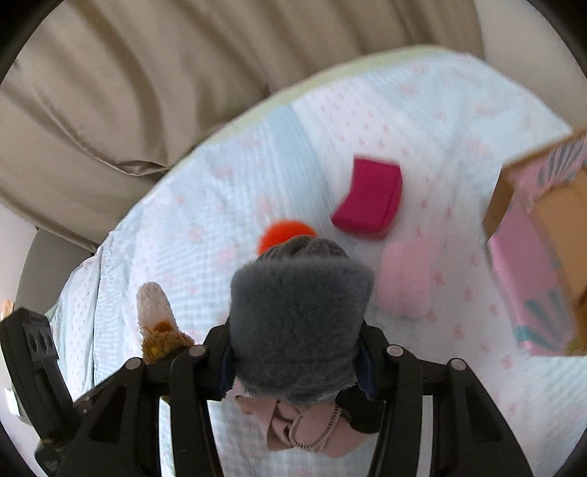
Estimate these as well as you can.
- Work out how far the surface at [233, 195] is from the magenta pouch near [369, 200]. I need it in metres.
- 0.263 m
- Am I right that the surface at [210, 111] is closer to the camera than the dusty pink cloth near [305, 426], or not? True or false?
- False
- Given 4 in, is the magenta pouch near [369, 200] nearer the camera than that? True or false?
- False
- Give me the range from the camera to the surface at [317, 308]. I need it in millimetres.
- 82 mm
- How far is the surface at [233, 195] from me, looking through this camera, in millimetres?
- 408 mm
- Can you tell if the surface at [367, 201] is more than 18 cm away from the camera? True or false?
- True
